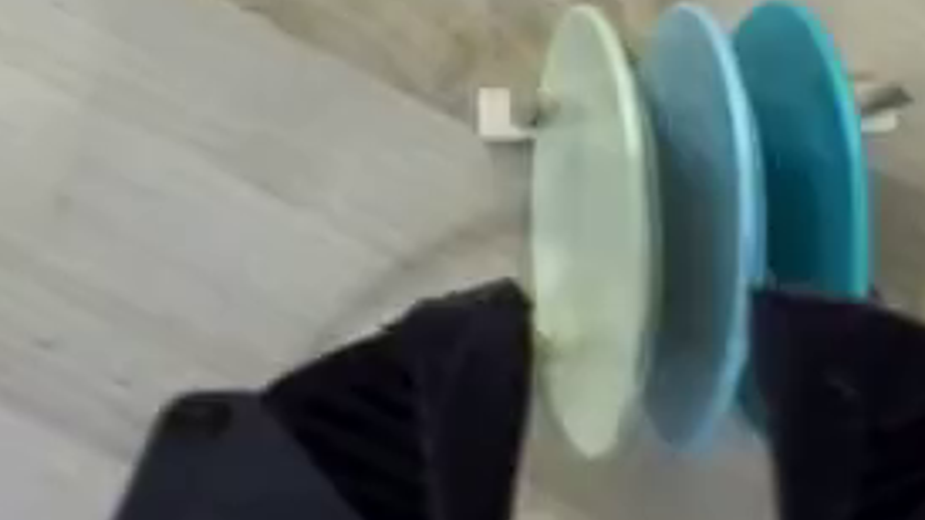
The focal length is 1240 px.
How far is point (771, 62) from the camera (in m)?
0.295
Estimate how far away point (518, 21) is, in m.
0.377
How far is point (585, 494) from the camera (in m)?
0.380
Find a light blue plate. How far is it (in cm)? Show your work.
Position in the image: (690, 69)
Edges: (702, 11), (706, 440)
Span in the image = √((706 − 702)² + (440 − 11)²) = 429 px
Real span ≈ 10.0 cm
Depth = focal length × real span ÷ span in the image = 1240 × 10.0 ÷ 429 = 28.9 cm
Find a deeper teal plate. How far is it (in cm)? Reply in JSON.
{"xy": [795, 72], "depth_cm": 28.5}
